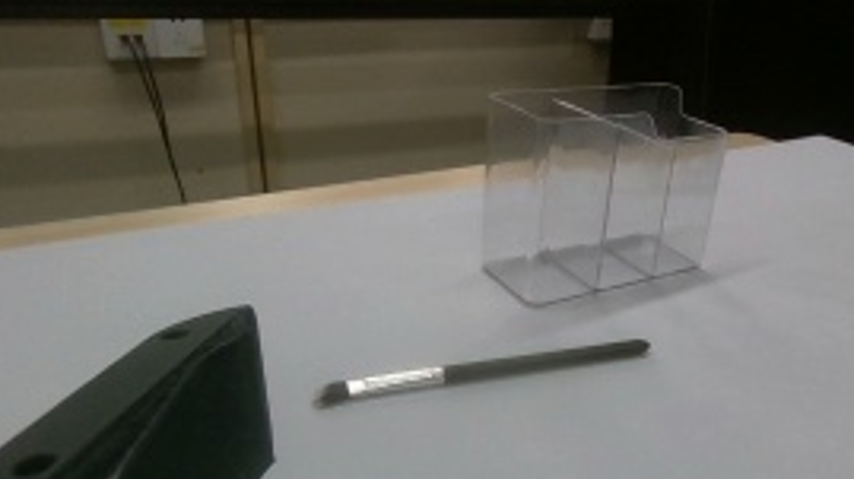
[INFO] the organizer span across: 132 mm
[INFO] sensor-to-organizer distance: 345 mm
